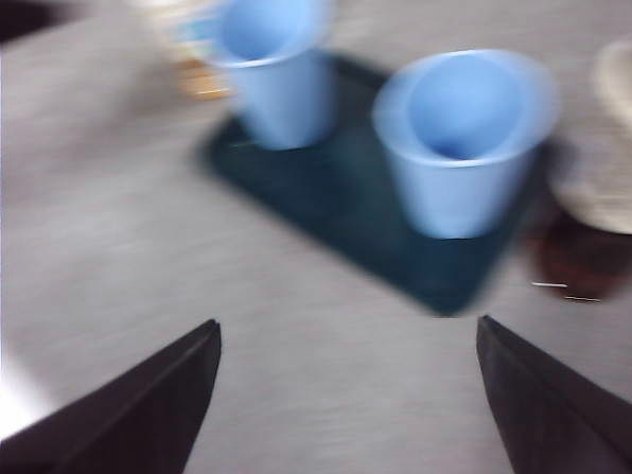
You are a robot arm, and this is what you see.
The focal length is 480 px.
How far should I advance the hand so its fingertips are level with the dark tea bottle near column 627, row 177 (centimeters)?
9.0 cm.

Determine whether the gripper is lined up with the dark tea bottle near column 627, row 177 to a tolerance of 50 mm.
Nope.

